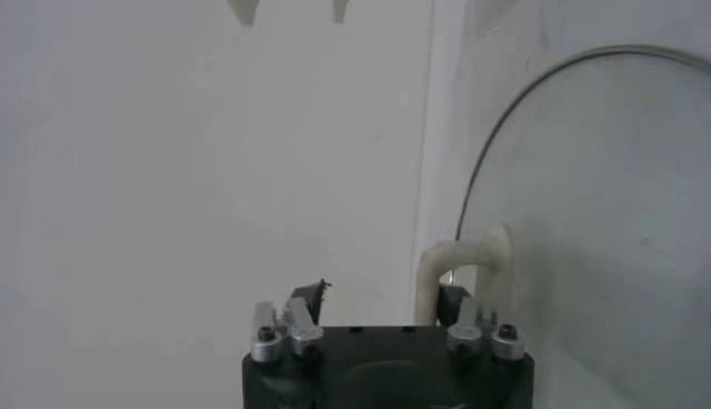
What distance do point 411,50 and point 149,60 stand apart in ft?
1.180

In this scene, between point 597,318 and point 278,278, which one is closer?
point 597,318

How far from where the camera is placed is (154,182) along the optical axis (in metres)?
0.510

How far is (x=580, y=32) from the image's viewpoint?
0.617 feet

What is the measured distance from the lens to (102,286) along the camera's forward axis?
1.704 feet

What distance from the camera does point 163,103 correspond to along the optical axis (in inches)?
19.68

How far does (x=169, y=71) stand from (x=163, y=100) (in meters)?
0.040

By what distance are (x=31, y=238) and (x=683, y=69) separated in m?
0.692

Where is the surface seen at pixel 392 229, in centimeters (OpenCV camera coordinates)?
(5.2, 3.4, 53.8)

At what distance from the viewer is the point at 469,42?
0.357 m

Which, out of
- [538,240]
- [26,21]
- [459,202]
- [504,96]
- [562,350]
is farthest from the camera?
[26,21]

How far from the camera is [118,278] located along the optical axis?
0.520m

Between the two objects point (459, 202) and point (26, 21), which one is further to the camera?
point (26, 21)

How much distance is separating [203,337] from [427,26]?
54.9 centimetres

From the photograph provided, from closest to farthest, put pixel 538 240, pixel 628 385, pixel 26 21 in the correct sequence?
pixel 628 385
pixel 538 240
pixel 26 21

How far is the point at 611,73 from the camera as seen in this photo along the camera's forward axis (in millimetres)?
165

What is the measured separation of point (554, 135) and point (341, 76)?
0.361 metres

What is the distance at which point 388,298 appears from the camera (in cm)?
54.9

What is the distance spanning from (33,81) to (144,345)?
1.290ft

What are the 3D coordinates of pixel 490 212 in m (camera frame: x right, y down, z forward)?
(0.104, 0.005, 0.286)

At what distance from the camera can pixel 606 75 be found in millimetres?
168

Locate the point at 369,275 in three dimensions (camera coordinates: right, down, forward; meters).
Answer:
(0.018, 0.102, 0.543)
